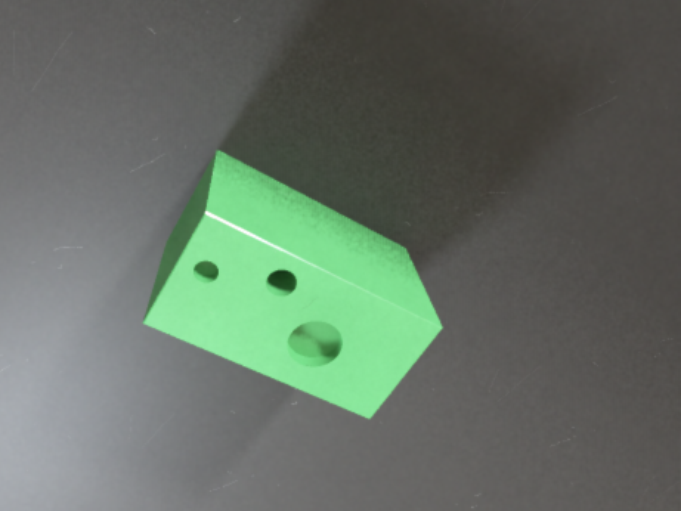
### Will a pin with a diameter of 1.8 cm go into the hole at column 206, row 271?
No.

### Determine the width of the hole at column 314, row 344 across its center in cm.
2.3 cm.

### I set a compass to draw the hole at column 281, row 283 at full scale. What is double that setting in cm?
1.2 cm.

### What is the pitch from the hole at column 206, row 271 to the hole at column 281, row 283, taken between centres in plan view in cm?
3.0 cm.

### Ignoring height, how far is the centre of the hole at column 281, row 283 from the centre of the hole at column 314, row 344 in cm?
3.3 cm.

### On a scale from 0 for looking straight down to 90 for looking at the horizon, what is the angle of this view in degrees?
29°.

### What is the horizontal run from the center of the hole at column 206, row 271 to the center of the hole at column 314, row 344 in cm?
5.6 cm.

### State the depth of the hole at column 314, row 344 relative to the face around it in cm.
0.7 cm.

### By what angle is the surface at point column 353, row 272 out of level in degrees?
90°.

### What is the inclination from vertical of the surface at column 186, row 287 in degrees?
90°.

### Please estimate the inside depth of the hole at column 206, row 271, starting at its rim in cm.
0.6 cm.

